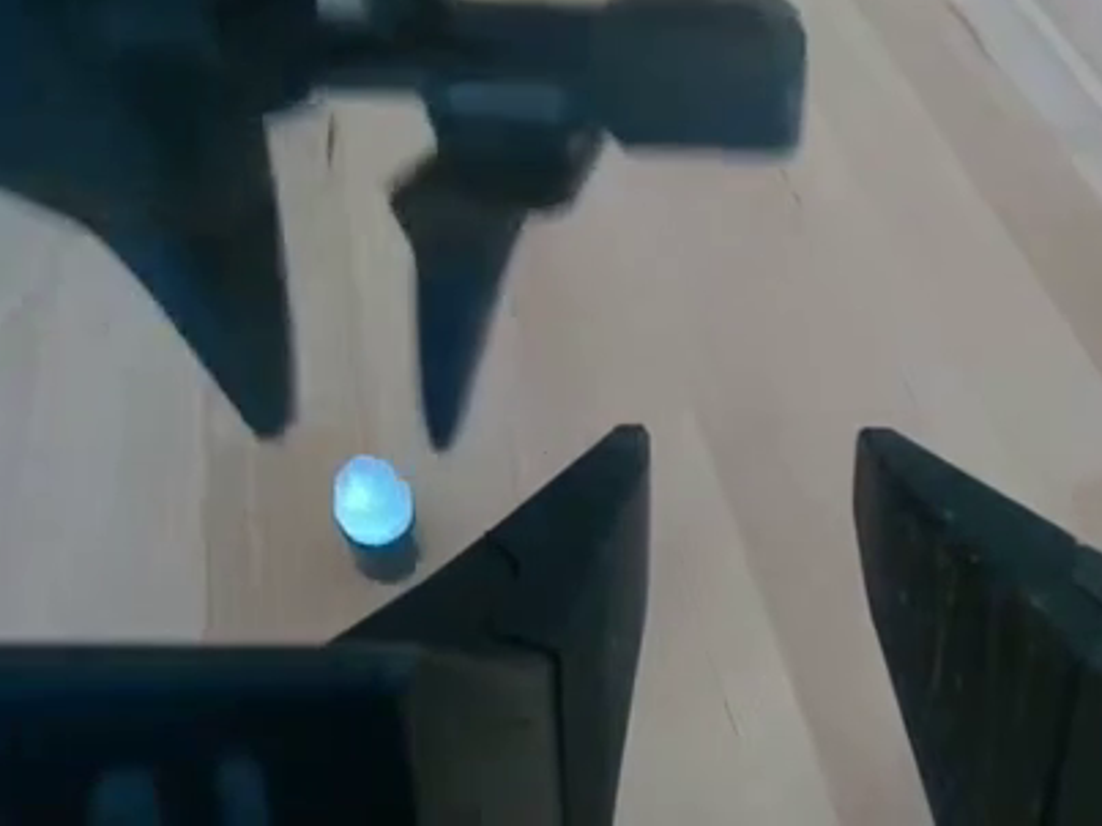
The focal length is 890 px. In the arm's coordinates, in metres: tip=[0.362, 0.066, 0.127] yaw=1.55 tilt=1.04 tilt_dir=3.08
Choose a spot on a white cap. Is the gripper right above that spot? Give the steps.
White cap: pixel (370, 493)
Where the gripper would land: (678, 760)
Gap right in the picture ≈ -0.079 m
Gap up in the picture ≈ 0.053 m
Picture right, in the arm's axes = (cos(yaw), sin(yaw)) = (cos(1.55), sin(1.55)) = (0.021, 1.000)
Picture up, in the arm's axes = (-sin(yaw), cos(yaw)) = (-1.000, 0.021)
Move = gap right × picture right + gap up × picture up = -0.079 × (0.021, 1.000) + 0.053 × (-1.000, 0.021) = (-0.055, -0.078) m
New position = tip + move = (0.362, 0.066) + (-0.055, -0.078) = (0.307, -0.012) m
Length of the move = √((-0.055)² + (-0.078)²) = 0.095 m
Lined up (within 0.02 m)? 0.095 ≥ 0.02, so no
